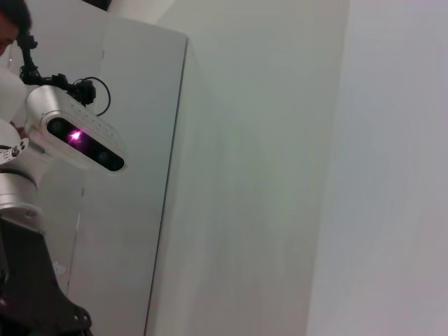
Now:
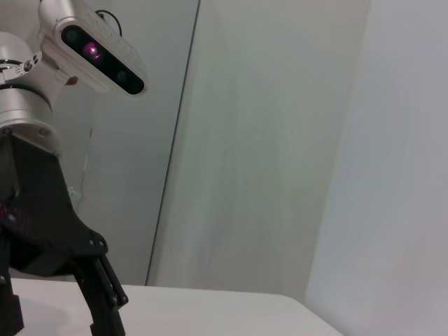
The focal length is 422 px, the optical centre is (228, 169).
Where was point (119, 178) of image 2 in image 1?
[112, 235]
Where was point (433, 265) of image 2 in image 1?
[421, 311]
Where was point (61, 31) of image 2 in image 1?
[47, 123]
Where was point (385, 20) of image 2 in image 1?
[355, 76]
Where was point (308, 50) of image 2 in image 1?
[288, 103]
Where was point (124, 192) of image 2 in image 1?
[118, 249]
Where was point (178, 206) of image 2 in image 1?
[172, 259]
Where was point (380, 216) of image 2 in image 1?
[367, 263]
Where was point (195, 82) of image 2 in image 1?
[184, 136]
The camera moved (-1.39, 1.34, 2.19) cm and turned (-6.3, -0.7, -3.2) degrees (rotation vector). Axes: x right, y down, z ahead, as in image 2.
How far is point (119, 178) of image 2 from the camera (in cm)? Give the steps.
Match in image 1: (112, 235)
Lens distortion: small
Corrected for the turn = (112, 235) rotated by (6.3, 0.7, 3.2) degrees = (117, 182)
Shift in y = 182 - 178 = 4 px, too small to triangulate
Depth by eye ≈ 164.7 cm
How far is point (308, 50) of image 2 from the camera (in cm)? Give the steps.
Match in image 1: (288, 103)
Lens distortion: small
Corrected for the turn = (288, 103) rotated by (6.3, 0.7, 3.2) degrees = (300, 58)
Shift in x = 300 - 308 = -8 px, too small to triangulate
Depth by eye ≈ 106.7 cm
